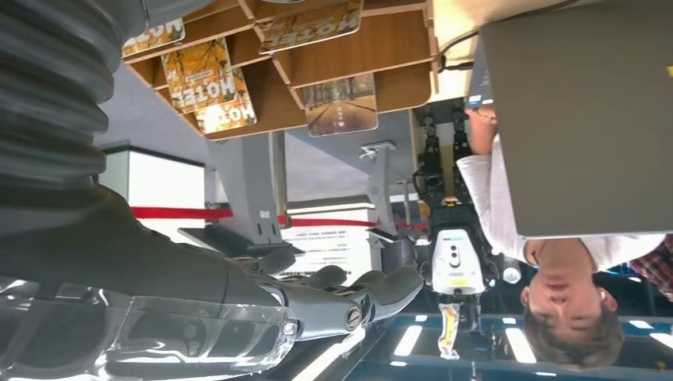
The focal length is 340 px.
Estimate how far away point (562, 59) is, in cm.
33.0
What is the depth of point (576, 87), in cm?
31.3
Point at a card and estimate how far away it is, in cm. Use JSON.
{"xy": [340, 101], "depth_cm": 25.0}
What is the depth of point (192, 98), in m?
0.24
